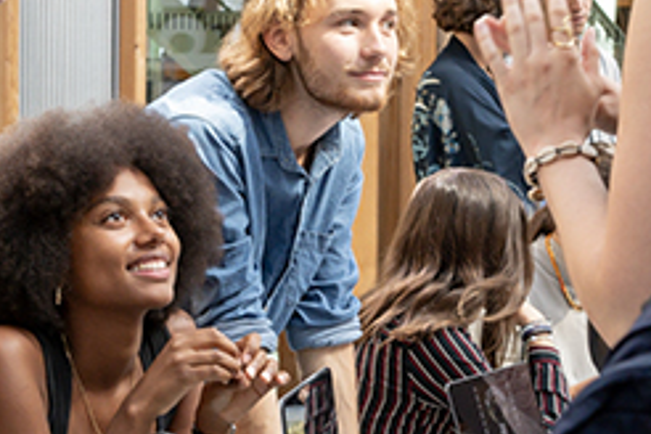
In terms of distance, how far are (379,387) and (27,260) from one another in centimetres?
115

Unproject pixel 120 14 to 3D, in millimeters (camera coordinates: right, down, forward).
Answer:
(-655, -646, 4733)

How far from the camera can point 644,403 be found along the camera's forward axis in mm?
939

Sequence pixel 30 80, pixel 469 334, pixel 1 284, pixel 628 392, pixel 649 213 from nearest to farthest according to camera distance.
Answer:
pixel 628 392, pixel 649 213, pixel 1 284, pixel 469 334, pixel 30 80

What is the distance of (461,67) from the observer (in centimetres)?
476

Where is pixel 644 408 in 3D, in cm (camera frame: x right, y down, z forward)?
(20, 12, 94)

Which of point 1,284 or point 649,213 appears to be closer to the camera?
point 649,213

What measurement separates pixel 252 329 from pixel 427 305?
2.03 feet

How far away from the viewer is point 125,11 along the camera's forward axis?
4.71 metres

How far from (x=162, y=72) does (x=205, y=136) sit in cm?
231

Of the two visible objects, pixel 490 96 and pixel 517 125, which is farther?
pixel 490 96

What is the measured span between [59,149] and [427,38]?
405 cm

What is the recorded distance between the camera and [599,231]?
1397mm

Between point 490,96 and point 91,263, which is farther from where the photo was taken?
point 490,96

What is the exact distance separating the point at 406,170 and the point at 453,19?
62.0 inches

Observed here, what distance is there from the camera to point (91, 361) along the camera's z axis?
7.60 feet

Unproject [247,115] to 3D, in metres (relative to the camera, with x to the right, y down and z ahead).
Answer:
(-0.15, -0.20, 2.90)

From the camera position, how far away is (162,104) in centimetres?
290

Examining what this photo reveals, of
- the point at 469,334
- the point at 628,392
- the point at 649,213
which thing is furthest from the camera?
the point at 469,334

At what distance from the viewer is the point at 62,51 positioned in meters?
4.46

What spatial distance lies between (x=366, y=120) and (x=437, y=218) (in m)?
2.54

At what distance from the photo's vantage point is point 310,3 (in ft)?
9.37

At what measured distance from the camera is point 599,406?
95cm
